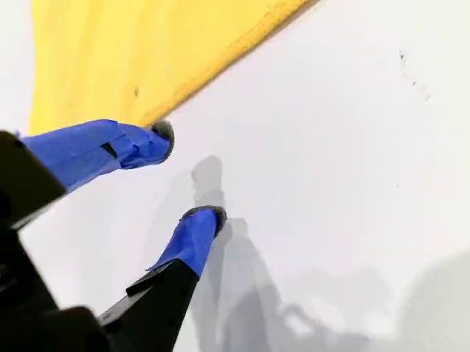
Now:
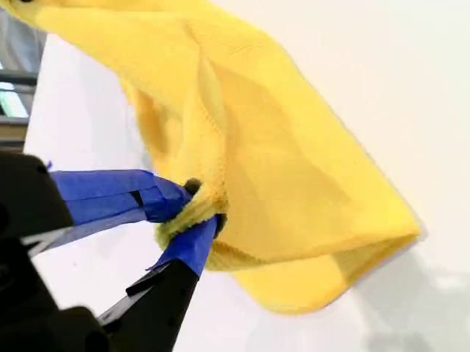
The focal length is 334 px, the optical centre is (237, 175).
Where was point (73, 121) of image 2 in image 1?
out of view
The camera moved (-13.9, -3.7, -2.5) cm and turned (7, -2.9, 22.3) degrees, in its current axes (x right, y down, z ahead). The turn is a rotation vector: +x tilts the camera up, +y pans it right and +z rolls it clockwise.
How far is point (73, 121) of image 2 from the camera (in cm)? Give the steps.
In image 1: out of view, so can't triangulate
Depth by eye ≈ 47.4 cm
